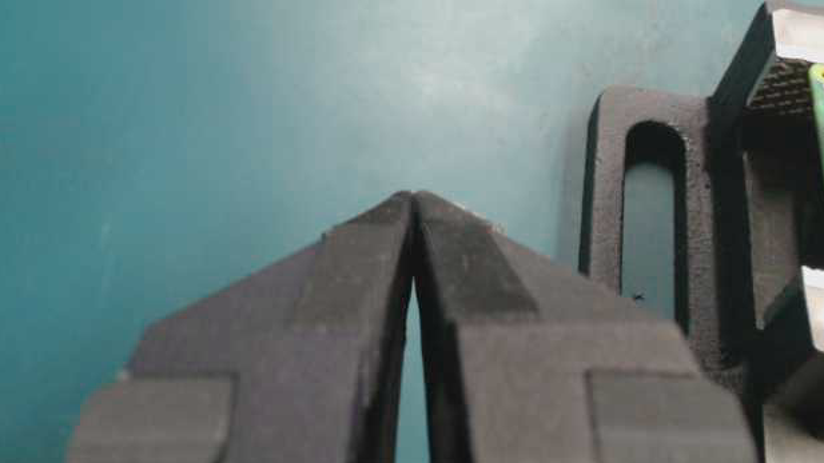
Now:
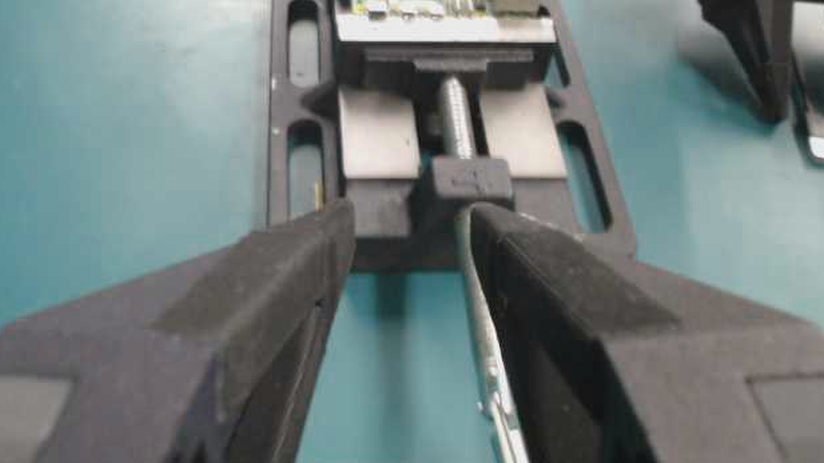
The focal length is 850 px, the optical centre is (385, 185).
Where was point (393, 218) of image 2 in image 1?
out of view
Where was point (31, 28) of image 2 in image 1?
[150, 111]
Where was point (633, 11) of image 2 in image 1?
out of view
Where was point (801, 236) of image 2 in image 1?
out of view
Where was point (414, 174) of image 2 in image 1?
out of view
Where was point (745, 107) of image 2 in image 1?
out of view
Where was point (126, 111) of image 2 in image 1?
hidden
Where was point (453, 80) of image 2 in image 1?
out of view
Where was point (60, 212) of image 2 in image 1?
out of view
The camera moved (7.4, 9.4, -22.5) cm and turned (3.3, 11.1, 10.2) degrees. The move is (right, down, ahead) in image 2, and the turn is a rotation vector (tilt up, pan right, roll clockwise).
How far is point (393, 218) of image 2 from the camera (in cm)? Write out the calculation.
Match in image 1: out of view, so can't triangulate
Depth ≈ 36.2 cm
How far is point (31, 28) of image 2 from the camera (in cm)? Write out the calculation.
Match in image 1: (150, 111)
Lens distortion: small
With the camera's turn undone = (150, 111) rotated by (-3.3, -11.1, -10.2) degrees = (-44, 218)
Disparity in y = 218 − 28 = 190 px
Pixels from centre = 218 − 185 = 33 px
Depth = (focal length × move down − pixels from centre × move ahead) ÷ disparity = (850 × 9.4 − 33 × (-22.5)) ÷ 190 = (7990 − (-742.5)) ÷ 190 = 8732.5 ÷ 190 = 46.0 cm
